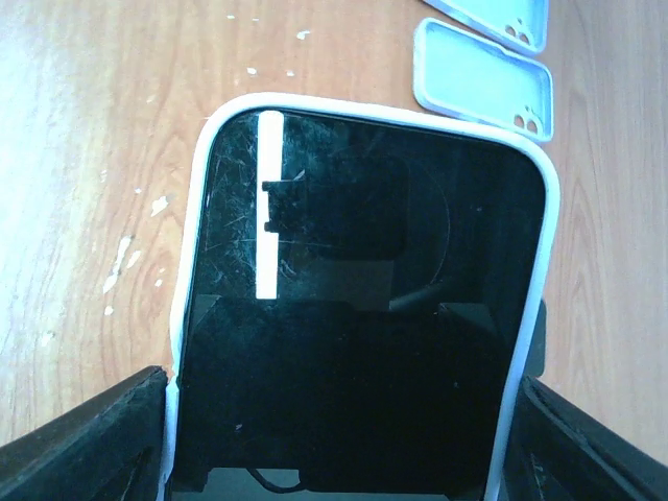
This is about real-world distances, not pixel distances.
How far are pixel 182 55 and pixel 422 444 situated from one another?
26.3cm

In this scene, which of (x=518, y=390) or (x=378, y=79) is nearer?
(x=518, y=390)

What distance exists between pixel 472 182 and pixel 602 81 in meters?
0.468

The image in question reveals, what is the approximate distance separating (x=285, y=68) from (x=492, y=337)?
25.6 cm

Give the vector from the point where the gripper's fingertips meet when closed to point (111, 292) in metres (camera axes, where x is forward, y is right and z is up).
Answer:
(0.135, -0.128, 0.007)

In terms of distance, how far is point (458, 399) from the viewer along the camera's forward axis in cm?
8.7

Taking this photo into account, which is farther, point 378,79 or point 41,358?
point 378,79

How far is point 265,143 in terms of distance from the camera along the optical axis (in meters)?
0.081

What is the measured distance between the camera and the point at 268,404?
0.286 ft

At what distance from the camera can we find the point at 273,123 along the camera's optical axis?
0.264 feet

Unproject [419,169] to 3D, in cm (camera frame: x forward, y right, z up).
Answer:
(8.3, 1.7, 1.6)

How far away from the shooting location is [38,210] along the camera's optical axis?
0.220 m

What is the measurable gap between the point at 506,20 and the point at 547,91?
0.250 feet

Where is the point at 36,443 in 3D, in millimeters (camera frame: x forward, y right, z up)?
(62, -45, -30)

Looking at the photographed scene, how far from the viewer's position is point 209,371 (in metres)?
0.085

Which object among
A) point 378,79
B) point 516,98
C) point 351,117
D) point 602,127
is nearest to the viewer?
point 351,117

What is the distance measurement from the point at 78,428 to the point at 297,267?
0.047 metres

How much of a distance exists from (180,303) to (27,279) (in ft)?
0.611

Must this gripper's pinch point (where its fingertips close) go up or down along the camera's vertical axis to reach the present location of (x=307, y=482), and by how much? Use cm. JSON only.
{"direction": "down", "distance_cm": 2.0}

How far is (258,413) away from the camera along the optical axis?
0.287 ft

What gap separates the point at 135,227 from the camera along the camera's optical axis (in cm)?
23.8

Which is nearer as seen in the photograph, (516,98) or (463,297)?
(463,297)

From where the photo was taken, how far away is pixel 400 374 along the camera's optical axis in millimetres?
88

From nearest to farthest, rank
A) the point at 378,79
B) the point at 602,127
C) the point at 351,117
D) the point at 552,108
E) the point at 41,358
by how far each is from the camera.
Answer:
1. the point at 351,117
2. the point at 41,358
3. the point at 378,79
4. the point at 552,108
5. the point at 602,127

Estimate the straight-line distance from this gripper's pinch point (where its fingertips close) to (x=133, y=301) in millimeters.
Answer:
182

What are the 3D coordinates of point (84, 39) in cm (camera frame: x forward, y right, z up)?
(23.5, -14.5, 12.2)

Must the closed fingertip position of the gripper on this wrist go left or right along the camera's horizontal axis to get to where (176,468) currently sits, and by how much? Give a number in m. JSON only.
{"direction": "left", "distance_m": 0.035}
